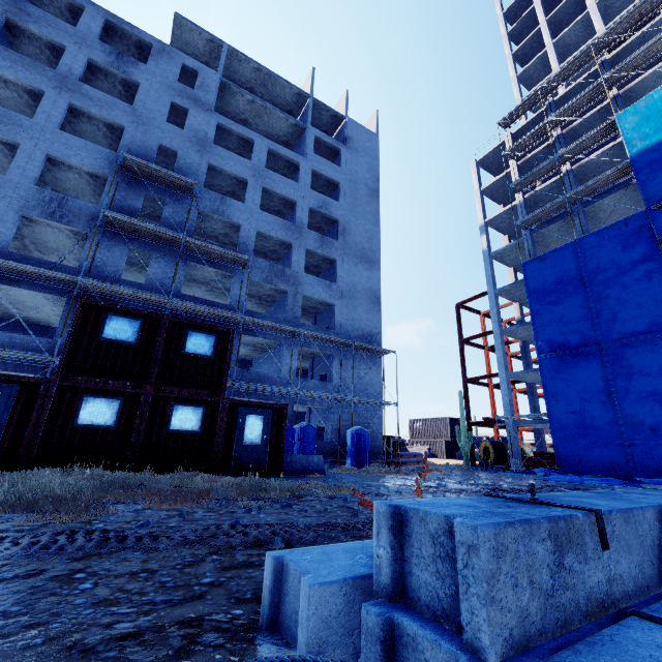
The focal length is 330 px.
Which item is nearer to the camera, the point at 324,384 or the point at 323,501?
the point at 323,501

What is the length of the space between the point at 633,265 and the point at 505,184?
689 inches

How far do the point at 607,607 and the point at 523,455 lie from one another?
35.9 meters

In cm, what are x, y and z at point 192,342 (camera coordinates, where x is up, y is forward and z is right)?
(-42, 1182, -493)

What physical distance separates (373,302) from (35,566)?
86.8 feet

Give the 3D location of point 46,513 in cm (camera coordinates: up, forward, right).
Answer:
(-253, 458, -394)

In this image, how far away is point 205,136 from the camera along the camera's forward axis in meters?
23.8

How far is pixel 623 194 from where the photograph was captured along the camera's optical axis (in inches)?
961

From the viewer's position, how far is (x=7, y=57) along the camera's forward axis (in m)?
18.5

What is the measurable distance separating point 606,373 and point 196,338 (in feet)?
78.7

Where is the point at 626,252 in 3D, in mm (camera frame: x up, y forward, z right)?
(5003, 21203, 18917)

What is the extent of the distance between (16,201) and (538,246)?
38.0 meters

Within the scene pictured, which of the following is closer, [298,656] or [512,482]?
[298,656]

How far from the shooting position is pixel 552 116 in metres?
27.6

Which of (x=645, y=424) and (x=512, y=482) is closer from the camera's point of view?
(x=512, y=482)

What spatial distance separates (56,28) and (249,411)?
88.3 ft

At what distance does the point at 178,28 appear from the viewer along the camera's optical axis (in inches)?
1043

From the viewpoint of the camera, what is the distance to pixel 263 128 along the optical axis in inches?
1186

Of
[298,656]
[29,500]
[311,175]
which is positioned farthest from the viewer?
[311,175]

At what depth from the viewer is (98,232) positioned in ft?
60.7

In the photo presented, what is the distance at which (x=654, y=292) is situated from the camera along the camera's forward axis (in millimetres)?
19609

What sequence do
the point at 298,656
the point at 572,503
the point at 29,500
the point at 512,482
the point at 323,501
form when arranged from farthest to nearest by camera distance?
1. the point at 512,482
2. the point at 323,501
3. the point at 29,500
4. the point at 572,503
5. the point at 298,656

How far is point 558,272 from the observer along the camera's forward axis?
24.6 meters
